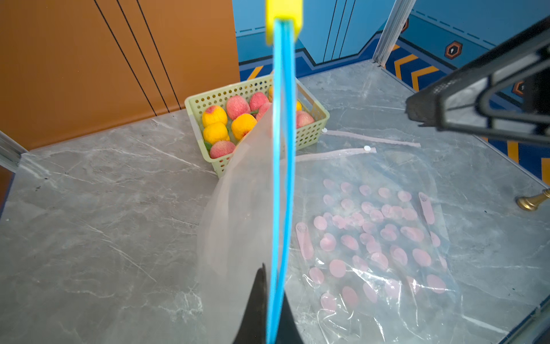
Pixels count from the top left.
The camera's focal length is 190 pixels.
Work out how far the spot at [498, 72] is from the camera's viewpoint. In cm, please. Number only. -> 7.0
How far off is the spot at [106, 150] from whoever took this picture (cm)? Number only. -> 48.4
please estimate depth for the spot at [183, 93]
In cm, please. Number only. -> 57.4
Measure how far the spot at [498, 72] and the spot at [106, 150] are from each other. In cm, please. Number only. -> 64.2
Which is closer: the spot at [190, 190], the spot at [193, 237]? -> spot at [193, 237]
